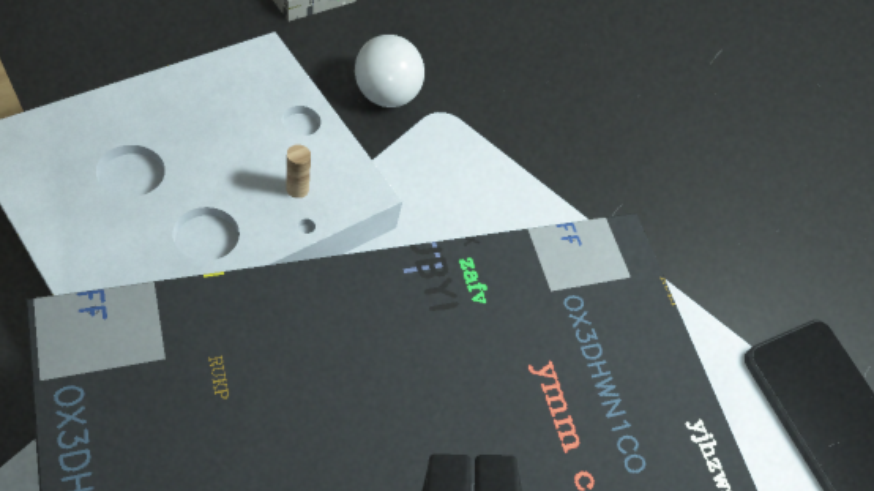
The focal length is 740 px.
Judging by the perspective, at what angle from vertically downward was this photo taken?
about 33 deg
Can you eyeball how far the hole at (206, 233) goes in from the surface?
about 0.8 cm
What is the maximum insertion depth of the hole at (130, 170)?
about 0.7 cm
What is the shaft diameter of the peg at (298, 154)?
about 1.2 cm
